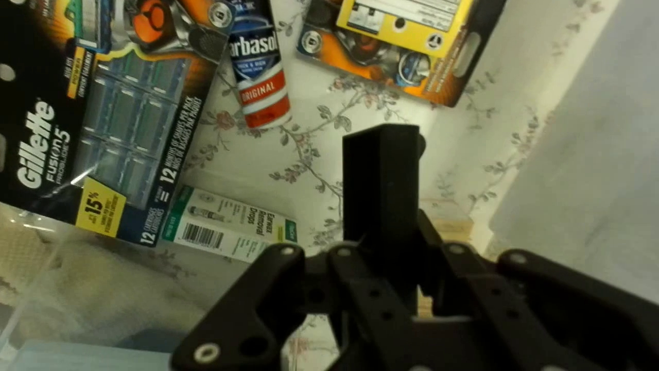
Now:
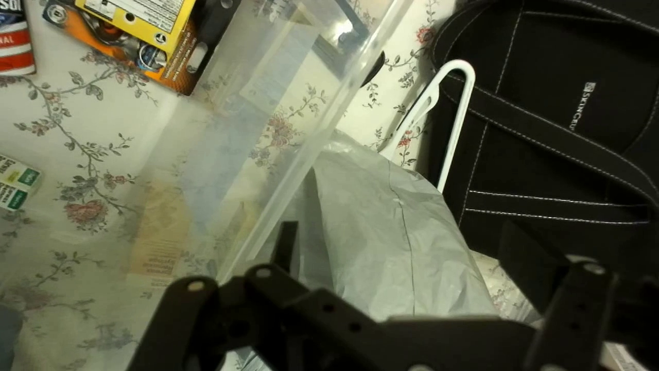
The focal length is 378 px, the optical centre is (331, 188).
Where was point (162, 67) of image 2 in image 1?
[425, 77]
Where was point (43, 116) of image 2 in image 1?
[295, 161]
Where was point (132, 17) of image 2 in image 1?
[402, 23]
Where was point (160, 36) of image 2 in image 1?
[435, 38]
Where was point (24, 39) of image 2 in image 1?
[283, 82]
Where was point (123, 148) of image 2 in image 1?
hidden
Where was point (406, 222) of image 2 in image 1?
out of view
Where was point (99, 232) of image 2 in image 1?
hidden
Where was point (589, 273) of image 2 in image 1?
on the gripper
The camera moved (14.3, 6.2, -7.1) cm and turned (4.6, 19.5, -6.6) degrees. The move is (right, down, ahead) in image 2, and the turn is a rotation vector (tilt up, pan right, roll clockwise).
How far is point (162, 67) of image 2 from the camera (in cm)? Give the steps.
Match in image 1: (425, 77)
Lens distortion: small
Corrected for the turn = (425, 77) rotated by (-4.6, -19.5, 6.6) degrees = (304, 116)
Shift in x = 304 - 162 = 142 px
Pixels from centre = 304 - 331 = -27 px
Depth = (focal length * move right - pixels from centre * move ahead) / shift = (378 * 14.3 - (-27) * (-7.1)) / 142 = (5405.4 - 191.7) / 142 = 5213.7 / 142 = 36.7 cm
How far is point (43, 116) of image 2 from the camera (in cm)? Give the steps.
Match in image 1: (295, 161)
Lens distortion: small
Corrected for the turn = (295, 161) rotated by (-4.6, -19.5, 6.6) degrees = (158, 178)
Shift in x = 158 - 43 = 115 px
Pixels from centre = 158 - 331 = -173 px
Depth = (focal length * move right - pixels from centre * move ahead) / shift = (378 * 14.3 - (-173) * (-7.1)) / 115 = (5405.4 - 1228.3) / 115 = 4177.1 / 115 = 36.3 cm
